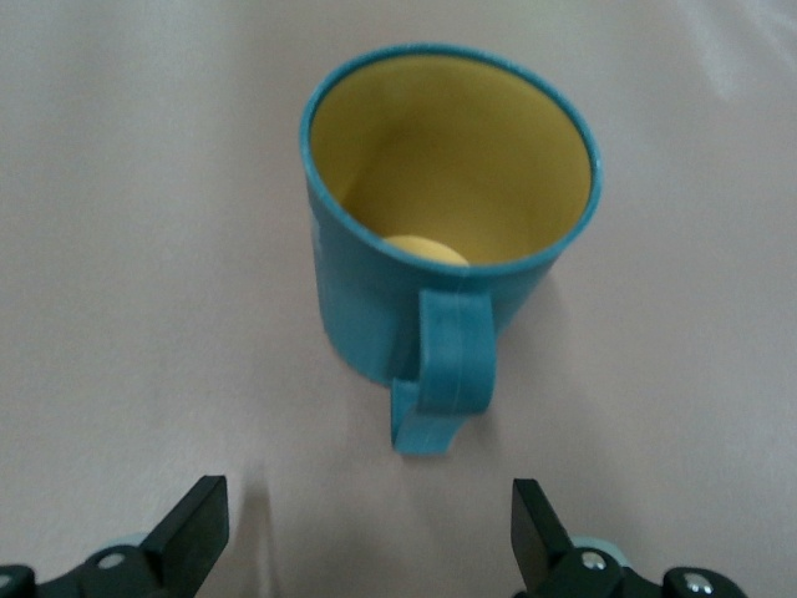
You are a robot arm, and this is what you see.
Prompt: Working up from the photo's lower edge, would the cup seen at (452, 167) be met sooner than the handle seen at (452, 389)?
[A] yes [B] no
Response: B

Prompt: Rebuilding this photo as paper cutout layers, should the handle seen at (452, 389) be placed in front of the cup seen at (452, 167)?
[A] yes [B] no
Response: A

Prompt: After rotating the image 180 degrees, would the cup seen at (452, 167) be shown higher than the handle seen at (452, 389)?
[A] no [B] yes
Response: A

